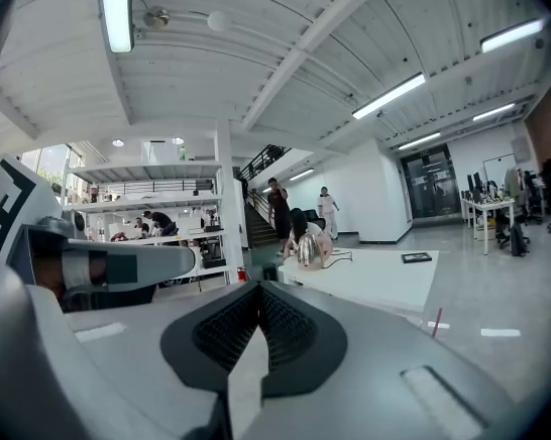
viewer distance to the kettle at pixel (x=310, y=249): 0.8 m.
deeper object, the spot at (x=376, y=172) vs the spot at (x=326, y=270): The spot at (x=376, y=172).
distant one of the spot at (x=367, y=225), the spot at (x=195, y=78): The spot at (x=367, y=225).
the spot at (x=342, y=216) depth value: 4.4 m.
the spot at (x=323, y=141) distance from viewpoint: 3.3 m.
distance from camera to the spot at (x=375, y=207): 3.6 m.
